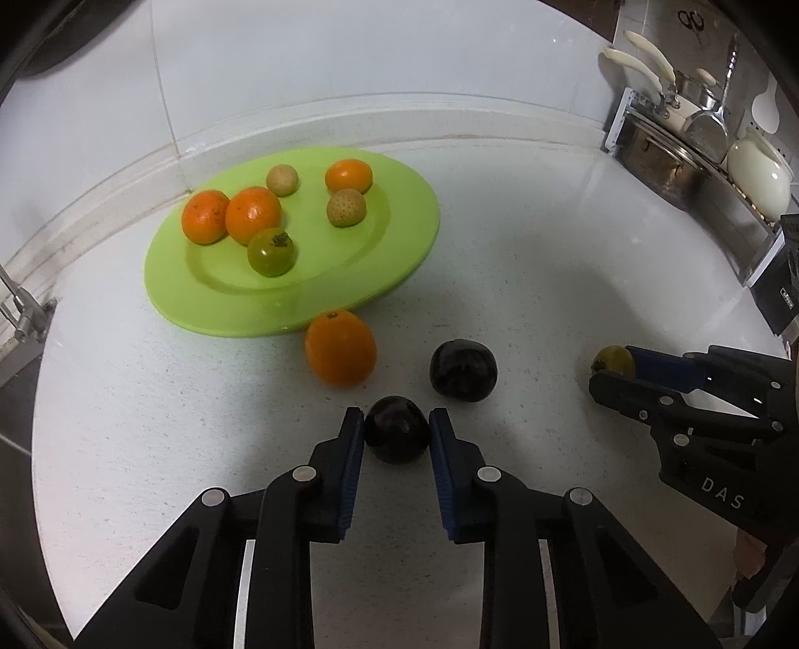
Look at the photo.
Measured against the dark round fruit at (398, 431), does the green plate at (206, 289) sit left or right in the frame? Left
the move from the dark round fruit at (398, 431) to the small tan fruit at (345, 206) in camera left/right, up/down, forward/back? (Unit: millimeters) 34 mm left, 119 mm up and 78 mm forward
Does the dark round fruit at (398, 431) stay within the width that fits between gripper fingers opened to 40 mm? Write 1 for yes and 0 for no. 1
